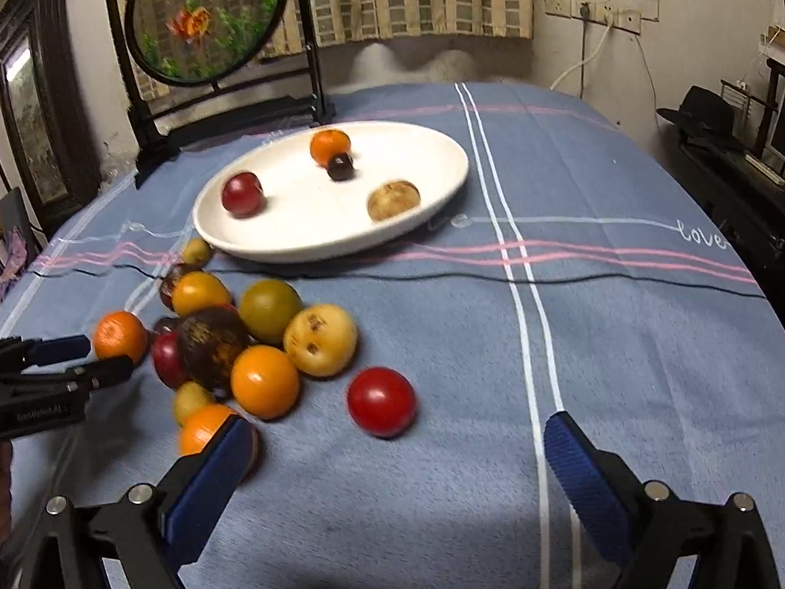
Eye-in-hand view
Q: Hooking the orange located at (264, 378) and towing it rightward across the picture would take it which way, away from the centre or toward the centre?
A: toward the centre
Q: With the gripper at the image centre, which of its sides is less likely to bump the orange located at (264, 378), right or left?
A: right
